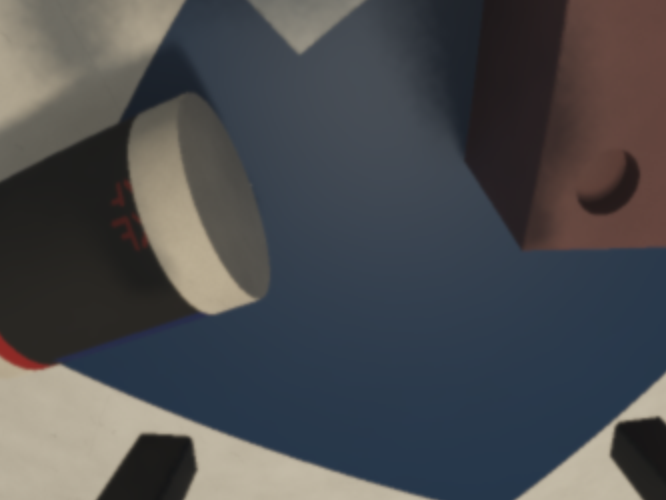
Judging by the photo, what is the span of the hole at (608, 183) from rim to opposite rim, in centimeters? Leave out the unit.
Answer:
2.0
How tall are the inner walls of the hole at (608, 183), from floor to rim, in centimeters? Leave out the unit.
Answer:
0.8
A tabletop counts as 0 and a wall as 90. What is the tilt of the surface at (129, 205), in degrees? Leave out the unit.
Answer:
34
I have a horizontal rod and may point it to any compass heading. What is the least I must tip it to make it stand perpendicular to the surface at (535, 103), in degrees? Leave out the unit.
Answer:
0
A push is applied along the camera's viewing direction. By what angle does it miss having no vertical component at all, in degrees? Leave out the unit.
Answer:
58
